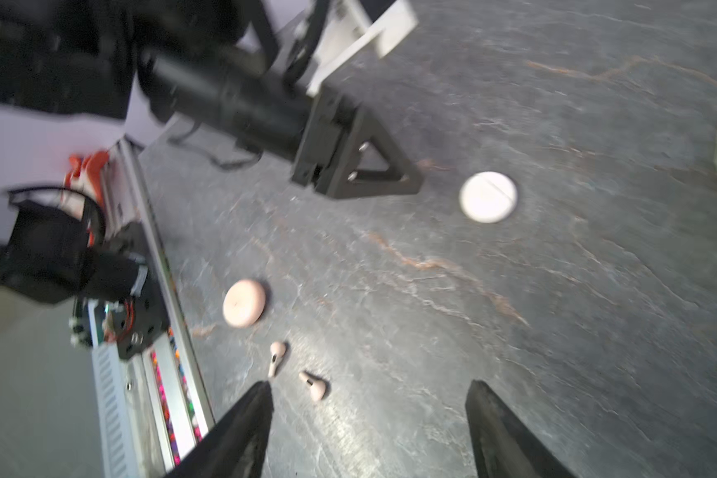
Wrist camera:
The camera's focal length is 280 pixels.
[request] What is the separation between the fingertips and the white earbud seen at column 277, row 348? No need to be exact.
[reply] 9 in.
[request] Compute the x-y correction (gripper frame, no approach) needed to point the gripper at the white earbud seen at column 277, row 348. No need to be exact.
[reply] 4 in left / 5 in down.
